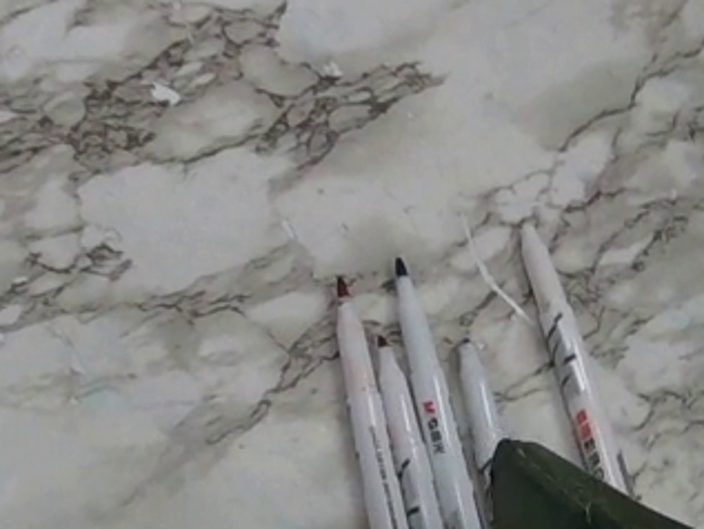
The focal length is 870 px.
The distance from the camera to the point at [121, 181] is 0.256 m.
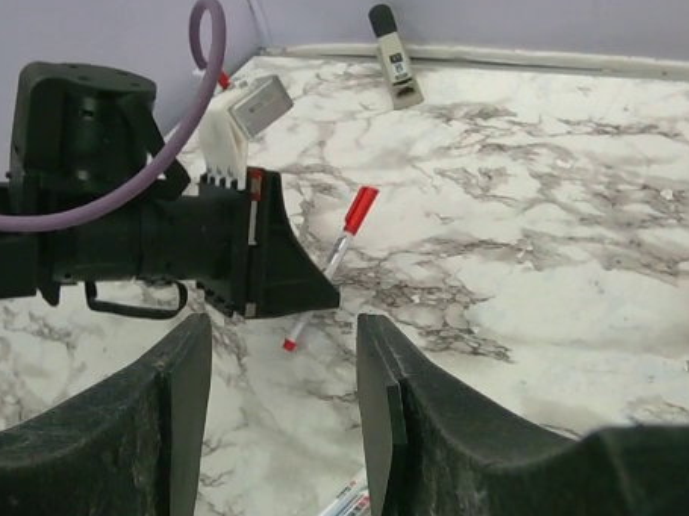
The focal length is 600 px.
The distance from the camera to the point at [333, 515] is 0.369 m.
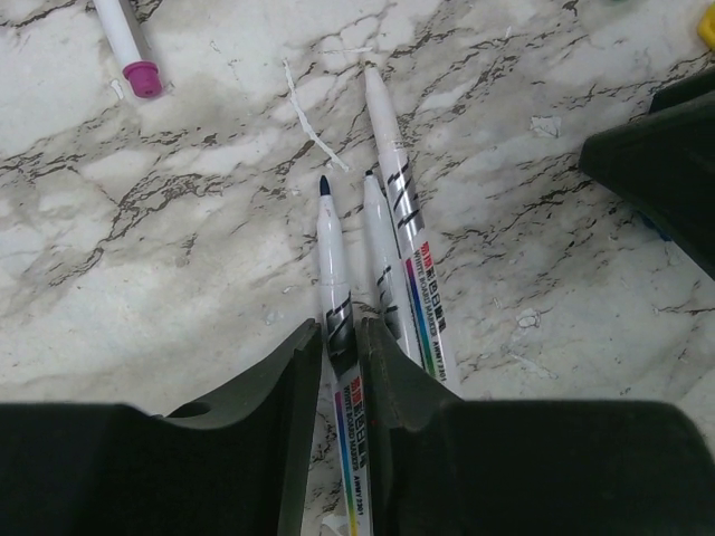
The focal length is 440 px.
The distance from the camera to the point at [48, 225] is 0.145 m.
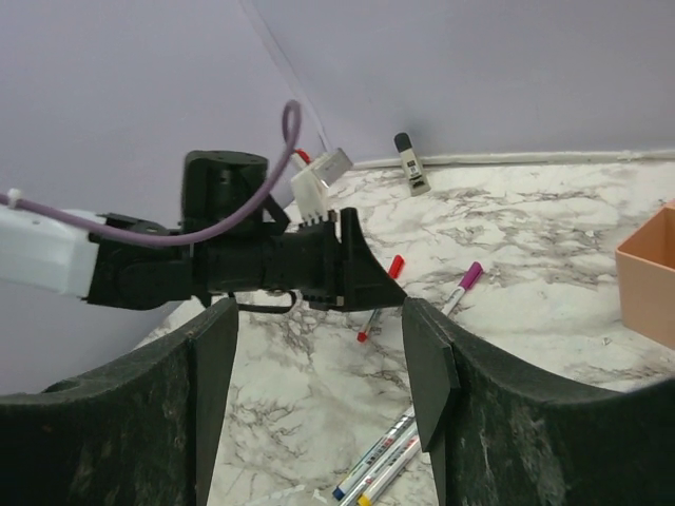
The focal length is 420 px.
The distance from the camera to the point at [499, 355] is 0.091 m.
